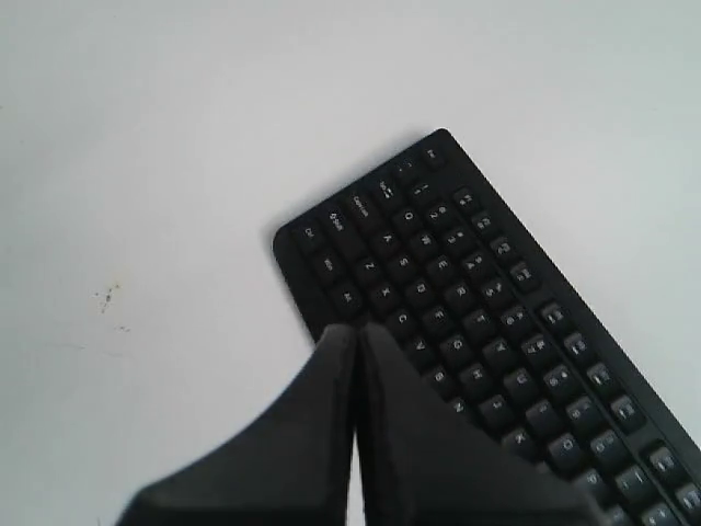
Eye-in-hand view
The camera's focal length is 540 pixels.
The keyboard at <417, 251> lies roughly 209 mm from the fingertips.
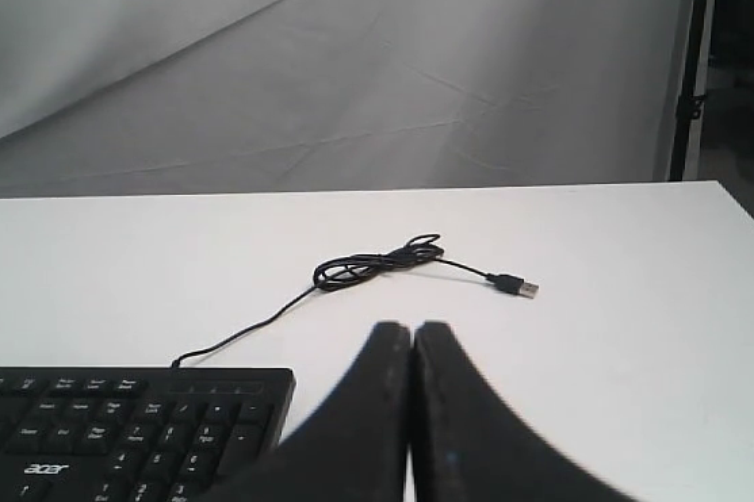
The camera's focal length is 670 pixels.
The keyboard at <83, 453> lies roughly 300 mm from the fingertips.
